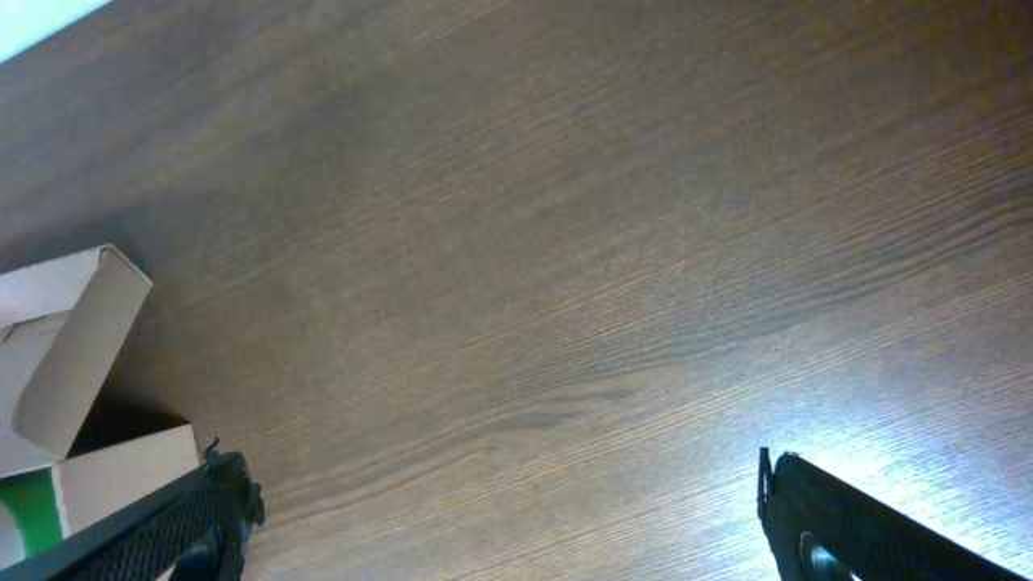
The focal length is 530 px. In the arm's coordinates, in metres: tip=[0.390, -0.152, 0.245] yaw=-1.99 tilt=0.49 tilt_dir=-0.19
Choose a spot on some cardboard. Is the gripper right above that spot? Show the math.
Cardboard: at (62, 357)
Where the gripper would land: (559, 360)
Gap right in the picture ≈ -0.280 m
Gap up in the picture ≈ 0.003 m
Picture right, in the arm's axes = (cos(yaw), sin(yaw)) = (cos(-1.99), sin(-1.99)) = (-0.407, -0.913)
Picture up, in the arm's axes = (-sin(yaw), cos(yaw)) = (0.913, -0.407)
Move = gap right * picture right + gap up * picture up = -0.280 * (-0.407, -0.913) + 0.003 * (0.913, -0.407) = (0.117, 0.254) m
Goal = tip + move = (0.390, -0.152) + (0.117, 0.254) = (0.507, 0.102) m
Distance to move = sqrt(0.117^2 + 0.254^2) = 0.280 m
Lined up (within 0.02 m)? 0.280 >= 0.02, so no
